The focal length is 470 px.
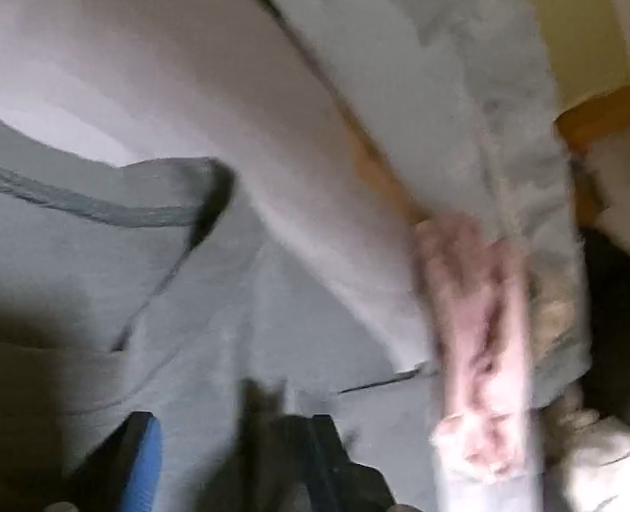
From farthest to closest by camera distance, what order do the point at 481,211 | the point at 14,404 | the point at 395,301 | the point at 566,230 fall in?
the point at 566,230, the point at 481,211, the point at 395,301, the point at 14,404

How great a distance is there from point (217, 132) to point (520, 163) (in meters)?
0.48

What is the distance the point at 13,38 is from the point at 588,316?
0.84 meters

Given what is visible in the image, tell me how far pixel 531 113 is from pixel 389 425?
548 millimetres

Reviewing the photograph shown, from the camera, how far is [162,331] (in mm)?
122

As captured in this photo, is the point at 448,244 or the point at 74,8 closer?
the point at 74,8

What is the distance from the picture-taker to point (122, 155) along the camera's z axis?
0.14 m

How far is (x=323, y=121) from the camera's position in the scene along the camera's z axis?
1.039 ft

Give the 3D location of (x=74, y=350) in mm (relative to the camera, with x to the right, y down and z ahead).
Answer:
(-56, 22, 97)

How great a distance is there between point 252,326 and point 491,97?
51.4 centimetres

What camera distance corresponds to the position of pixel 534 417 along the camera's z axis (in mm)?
610

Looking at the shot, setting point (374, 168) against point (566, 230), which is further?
point (566, 230)

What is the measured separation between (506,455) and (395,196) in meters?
0.22

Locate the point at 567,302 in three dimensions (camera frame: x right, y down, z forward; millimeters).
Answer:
(318, 49, 522)

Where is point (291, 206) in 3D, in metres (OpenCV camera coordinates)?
(-0.011, -0.024, 0.229)

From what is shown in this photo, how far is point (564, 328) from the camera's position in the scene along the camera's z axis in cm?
52.7

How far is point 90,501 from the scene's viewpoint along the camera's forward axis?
66 millimetres

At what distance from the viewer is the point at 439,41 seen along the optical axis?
0.39 m

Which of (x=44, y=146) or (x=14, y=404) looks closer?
(x=14, y=404)

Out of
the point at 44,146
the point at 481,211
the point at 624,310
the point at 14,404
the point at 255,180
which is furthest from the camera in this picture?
the point at 624,310

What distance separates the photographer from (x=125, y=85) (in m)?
0.16

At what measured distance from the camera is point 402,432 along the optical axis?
0.20 meters

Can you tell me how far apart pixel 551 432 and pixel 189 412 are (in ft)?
2.14
